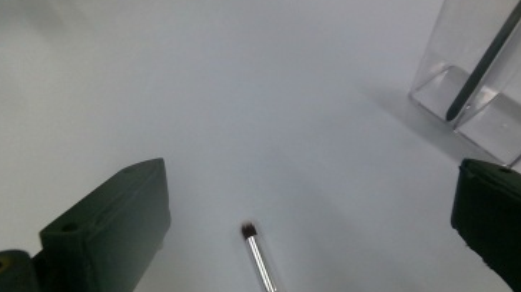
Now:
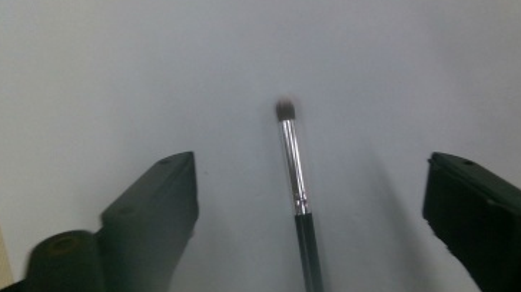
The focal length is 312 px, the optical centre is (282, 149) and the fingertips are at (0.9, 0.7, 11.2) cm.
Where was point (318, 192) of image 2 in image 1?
[288, 288]
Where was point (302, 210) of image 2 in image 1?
out of view
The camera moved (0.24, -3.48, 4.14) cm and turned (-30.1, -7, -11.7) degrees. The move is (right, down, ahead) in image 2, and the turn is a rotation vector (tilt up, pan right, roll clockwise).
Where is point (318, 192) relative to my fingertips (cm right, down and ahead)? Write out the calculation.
Match in image 1: (288, 288)
Lens distortion: small
Without the rotation = (288, 288) rotated by (30.1, 7, 11.7) degrees = (315, 119)
Parallax in y = 119 - 192 = -73 px
Pixels from centre = 119 - 149 = -30 px
Depth = (focal length * move down - pixels from centre * move ahead) / parallax = (312 * (-3.48) - (-30) * 4.14) / (-73) = (-1085.76 - (-124.2)) / (-73) = -961.56 / (-73) = 13.2 cm
Right of the camera = (x - centre x) * depth / focal length = (318 - 282) * 13.2 / 312 = 1.5 cm
Down from the camera = (y - centre y) * depth / focal length = (192 - 149) * 13.2 / 312 = 1.8 cm
From the fingertips = (right, down, depth) - fingertips = (1.5, 1.8, 13.2) - (0.9, 0.7, 11.2) = (0.6, 1.1, 2.0) cm
Between the fingers? no
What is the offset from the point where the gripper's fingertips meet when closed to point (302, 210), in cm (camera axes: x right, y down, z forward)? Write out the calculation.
Match in image 1: out of view, so can't triangulate
Estimated depth ~ 13.5 cm
Right of the camera = (x - centre x) * depth / focal length = (302 - 282) * 13.5 / 312 = 0.9 cm
Down from the camera = (y - centre y) * depth / focal length = (210 - 149) * 13.5 / 312 = 2.6 cm
From the fingertips = (right, down, depth) - fingertips = (0.9, 2.6, 13.5) - (0.9, 0.7, 11.2) = (0.0, 1.9, 2.3) cm
Between the fingers? no
